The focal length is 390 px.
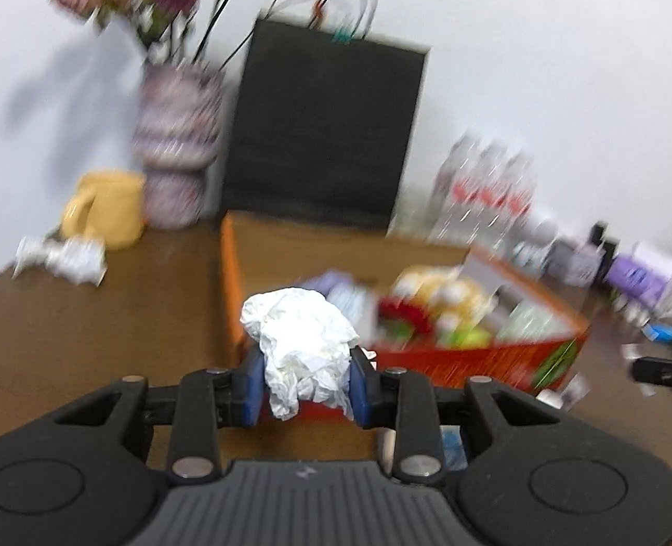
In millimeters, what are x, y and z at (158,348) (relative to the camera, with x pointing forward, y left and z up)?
(287, 143, -62)

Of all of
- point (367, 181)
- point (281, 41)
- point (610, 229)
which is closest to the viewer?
point (281, 41)

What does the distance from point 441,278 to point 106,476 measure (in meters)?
0.366

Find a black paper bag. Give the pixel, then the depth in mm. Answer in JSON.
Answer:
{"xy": [326, 128], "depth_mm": 512}

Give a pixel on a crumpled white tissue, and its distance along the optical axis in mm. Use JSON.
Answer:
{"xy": [302, 341], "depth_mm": 140}

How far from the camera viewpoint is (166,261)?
1.409 ft

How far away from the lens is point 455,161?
646mm

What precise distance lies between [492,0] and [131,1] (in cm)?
61.1

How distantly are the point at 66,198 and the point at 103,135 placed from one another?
0.142 m

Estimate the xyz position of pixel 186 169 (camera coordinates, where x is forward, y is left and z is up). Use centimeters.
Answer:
(50.8, 21.0, 14.7)

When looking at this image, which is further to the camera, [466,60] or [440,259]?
[466,60]

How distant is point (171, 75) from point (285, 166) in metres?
0.205

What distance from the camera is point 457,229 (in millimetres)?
686

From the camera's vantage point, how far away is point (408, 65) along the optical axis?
48.5 centimetres

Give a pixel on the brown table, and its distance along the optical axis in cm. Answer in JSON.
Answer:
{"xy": [50, 341], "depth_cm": 24.9}

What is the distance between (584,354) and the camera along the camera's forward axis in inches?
17.25

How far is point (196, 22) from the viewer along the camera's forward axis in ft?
1.645

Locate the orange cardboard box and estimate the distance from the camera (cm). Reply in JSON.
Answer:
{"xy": [465, 367], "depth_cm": 27.1}

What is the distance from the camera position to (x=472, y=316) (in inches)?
13.96

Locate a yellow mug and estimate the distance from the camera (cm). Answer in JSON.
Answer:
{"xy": [110, 207], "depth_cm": 40.5}

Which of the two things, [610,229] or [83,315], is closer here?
[83,315]

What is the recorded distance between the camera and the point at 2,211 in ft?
1.823
